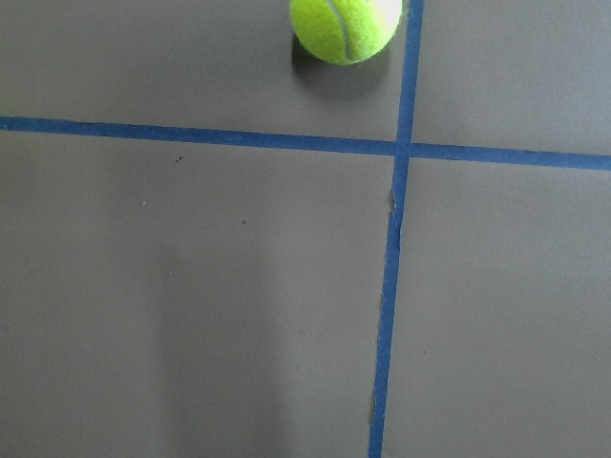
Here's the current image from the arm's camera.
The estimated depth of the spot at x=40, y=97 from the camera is 31.9 centimeters.
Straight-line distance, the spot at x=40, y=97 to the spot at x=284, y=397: 28.5 centimeters.
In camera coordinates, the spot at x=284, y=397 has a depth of 33.5 centimeters.
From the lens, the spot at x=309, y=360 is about 33.2 centimeters away.
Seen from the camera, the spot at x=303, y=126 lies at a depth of 31.5 centimeters.
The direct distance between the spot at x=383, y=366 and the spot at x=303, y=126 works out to 18.7 centimeters.
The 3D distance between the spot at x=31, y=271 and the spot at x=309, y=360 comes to 22.0 centimeters.
